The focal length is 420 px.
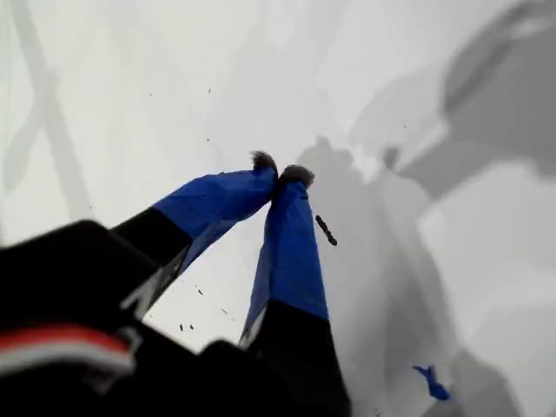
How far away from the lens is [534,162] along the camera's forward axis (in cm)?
11.9

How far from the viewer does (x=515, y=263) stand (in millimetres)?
125

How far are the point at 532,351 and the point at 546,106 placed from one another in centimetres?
7.0

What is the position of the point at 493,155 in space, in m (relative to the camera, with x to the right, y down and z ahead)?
(0.063, -0.015, 0.124)

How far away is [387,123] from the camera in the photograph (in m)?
0.14

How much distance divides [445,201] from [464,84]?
0.04 metres

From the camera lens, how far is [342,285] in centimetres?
16.2

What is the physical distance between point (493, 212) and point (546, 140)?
0.02m

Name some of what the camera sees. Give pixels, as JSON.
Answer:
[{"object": "small blue scrap", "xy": [432, 383]}]

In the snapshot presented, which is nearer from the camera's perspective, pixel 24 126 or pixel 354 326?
pixel 354 326

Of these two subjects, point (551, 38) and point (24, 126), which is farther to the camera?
point (24, 126)

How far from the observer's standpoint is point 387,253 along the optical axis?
14.7cm

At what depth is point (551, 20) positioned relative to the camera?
112 millimetres

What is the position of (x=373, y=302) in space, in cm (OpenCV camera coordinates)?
(3.5, 3.4, 15.4)

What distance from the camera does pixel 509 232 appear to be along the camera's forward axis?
0.12 meters

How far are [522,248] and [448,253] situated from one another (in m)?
0.02

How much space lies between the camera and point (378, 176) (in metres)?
0.14

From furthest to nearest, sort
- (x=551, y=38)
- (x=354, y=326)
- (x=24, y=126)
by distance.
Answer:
1. (x=24, y=126)
2. (x=354, y=326)
3. (x=551, y=38)
